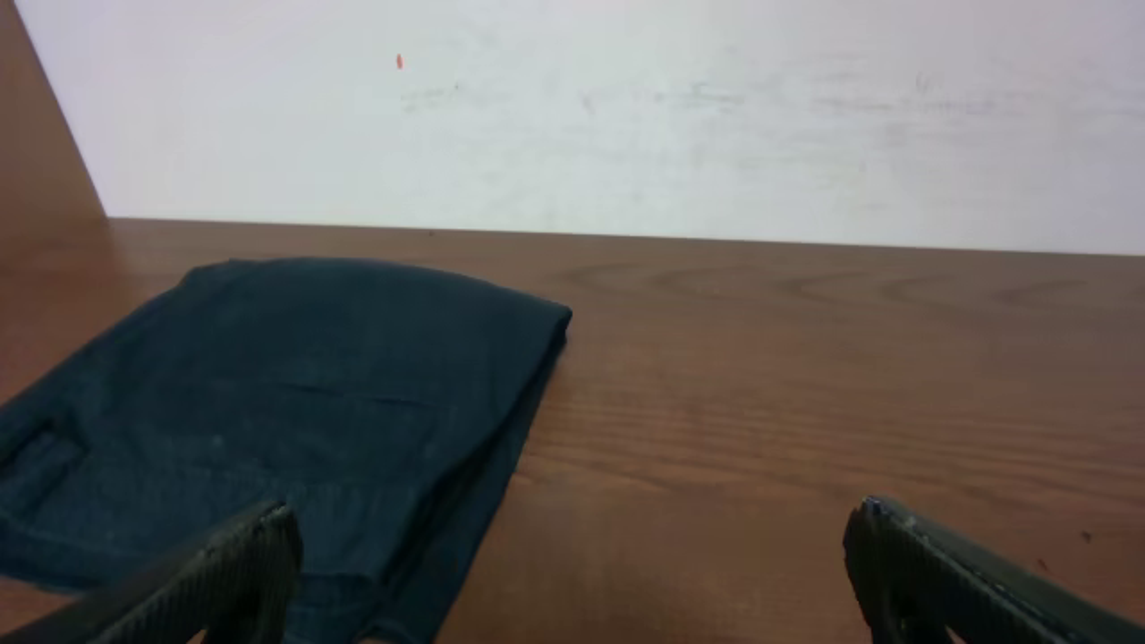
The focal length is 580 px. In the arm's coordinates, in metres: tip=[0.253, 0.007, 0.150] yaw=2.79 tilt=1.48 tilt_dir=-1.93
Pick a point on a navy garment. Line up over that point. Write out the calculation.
Navy garment: pixel (319, 383)
Spot straight below the gripper: below the image
Offset right in the image: about -0.137 m
Offset up in the image: about 0.190 m
Image right, in the arm's axes = (cos(yaw), sin(yaw)) = (cos(2.79), sin(2.79)) = (-0.939, 0.344)
Image up, in the arm's axes = (-sin(yaw), cos(yaw)) = (-0.344, -0.939)
Move = offset right * image right + offset up * image up = -0.137 * (-0.939, 0.344) + 0.190 * (-0.344, -0.939) = (0.063, -0.226) m
Goal = tip + move = (0.253, 0.007) + (0.063, -0.226) = (0.316, -0.219) m
Length of the move = sqrt(0.063^2 + (-0.226)^2) = 0.235 m
Lined up before the move (within 0.02 m)? 0.235 >= 0.02, so no
